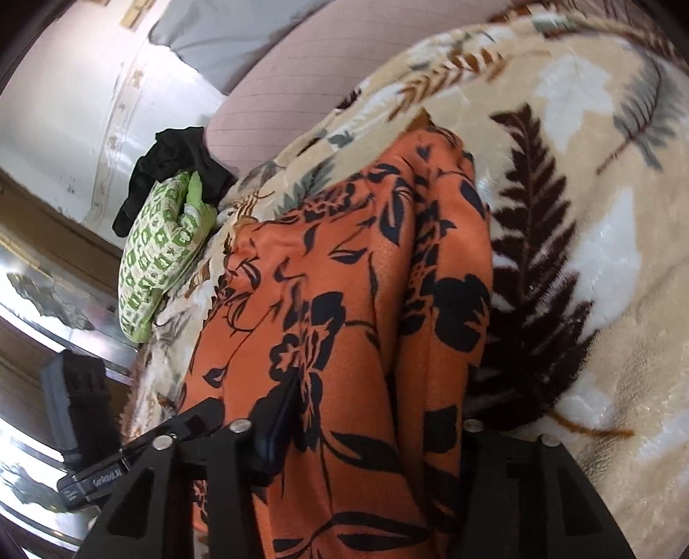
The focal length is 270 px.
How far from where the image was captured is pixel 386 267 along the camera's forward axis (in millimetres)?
94

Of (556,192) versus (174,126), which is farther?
(174,126)

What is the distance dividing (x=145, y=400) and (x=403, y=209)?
707 mm

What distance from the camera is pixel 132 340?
0.64 m

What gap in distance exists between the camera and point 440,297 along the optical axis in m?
0.08

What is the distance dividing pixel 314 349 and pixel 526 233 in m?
0.12

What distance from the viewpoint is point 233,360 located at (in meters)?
0.15

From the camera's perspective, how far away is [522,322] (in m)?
0.10

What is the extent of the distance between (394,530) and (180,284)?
68.7cm

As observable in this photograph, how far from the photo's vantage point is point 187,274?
0.58 meters

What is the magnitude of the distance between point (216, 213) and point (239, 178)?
0.10 metres

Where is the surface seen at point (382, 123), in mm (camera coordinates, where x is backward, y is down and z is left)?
(-281, -183, -42)

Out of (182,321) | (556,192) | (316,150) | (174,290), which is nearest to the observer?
(556,192)

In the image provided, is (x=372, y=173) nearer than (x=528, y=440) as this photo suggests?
No

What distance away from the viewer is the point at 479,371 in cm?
10.3

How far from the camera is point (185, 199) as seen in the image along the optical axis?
55.5cm

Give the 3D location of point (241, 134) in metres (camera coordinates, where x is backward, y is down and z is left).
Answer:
(-0.443, -0.278, 0.196)

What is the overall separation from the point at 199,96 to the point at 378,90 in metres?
0.62

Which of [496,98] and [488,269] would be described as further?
[496,98]

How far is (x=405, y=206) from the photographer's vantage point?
0.353ft

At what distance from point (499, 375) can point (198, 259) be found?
0.62m

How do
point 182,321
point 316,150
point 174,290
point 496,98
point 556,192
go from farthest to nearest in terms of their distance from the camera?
point 174,290, point 182,321, point 316,150, point 496,98, point 556,192

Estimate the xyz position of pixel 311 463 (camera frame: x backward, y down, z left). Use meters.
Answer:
(-0.068, 0.054, 0.010)
